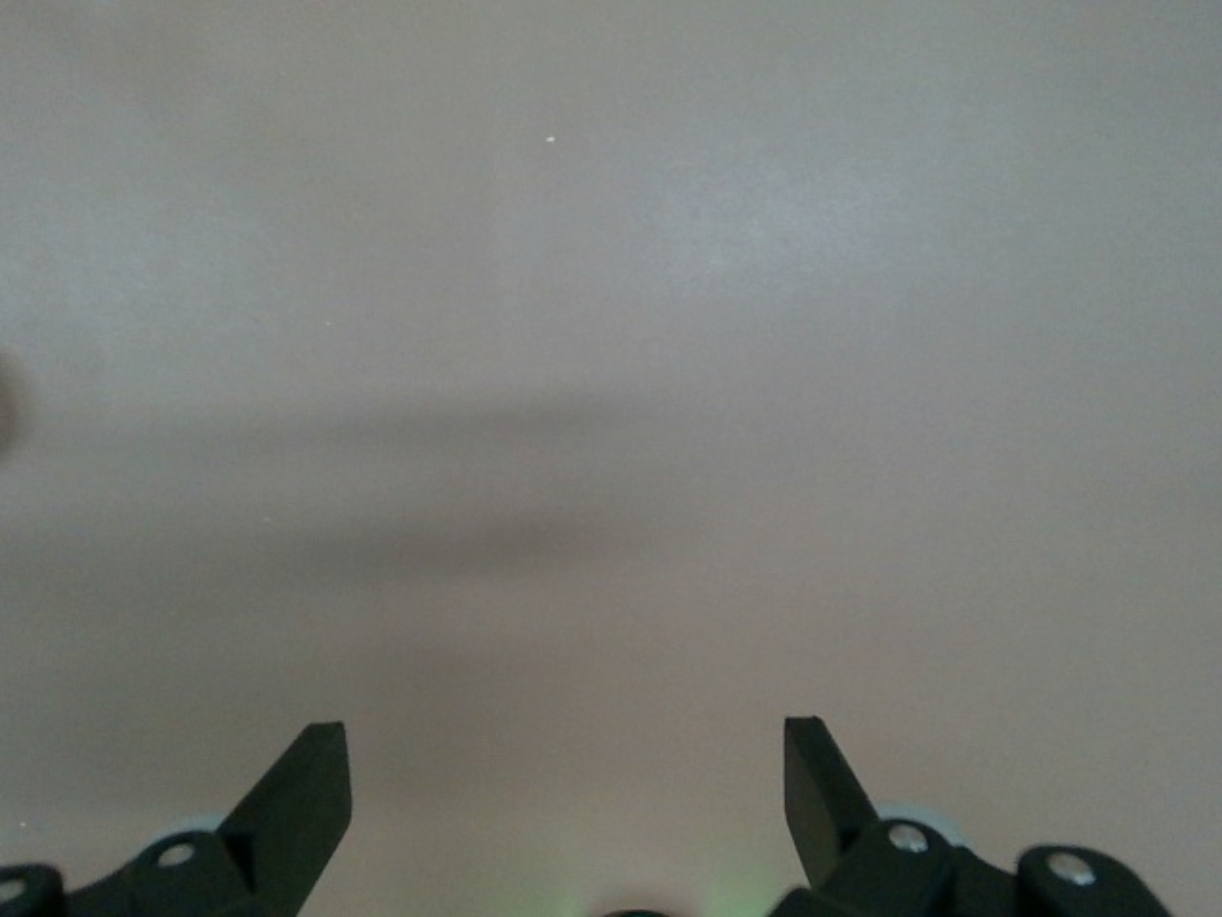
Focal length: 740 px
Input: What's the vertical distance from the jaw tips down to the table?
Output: The tips are 44.2 cm up.
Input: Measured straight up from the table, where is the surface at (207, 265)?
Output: It's 0.0 cm up.
